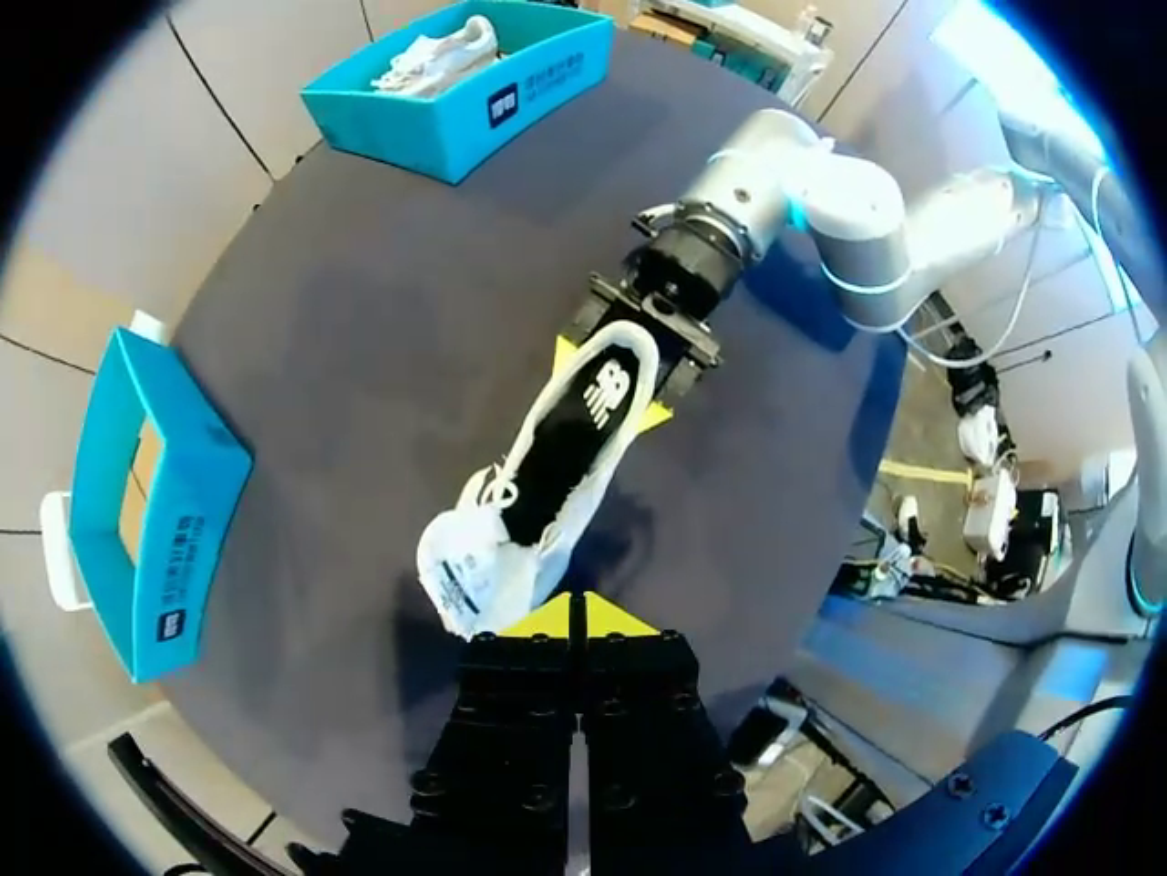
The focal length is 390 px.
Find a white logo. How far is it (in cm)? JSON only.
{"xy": [606, 393], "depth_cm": 32.8}
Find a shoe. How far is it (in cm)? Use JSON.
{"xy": [507, 528], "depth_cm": 26.1}
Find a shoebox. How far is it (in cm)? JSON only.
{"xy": [427, 135], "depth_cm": 30.1}
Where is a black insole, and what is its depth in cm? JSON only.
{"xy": [553, 469], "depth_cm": 27.3}
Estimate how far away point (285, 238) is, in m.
0.36
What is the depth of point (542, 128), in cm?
40.4
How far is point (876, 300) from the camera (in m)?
0.27
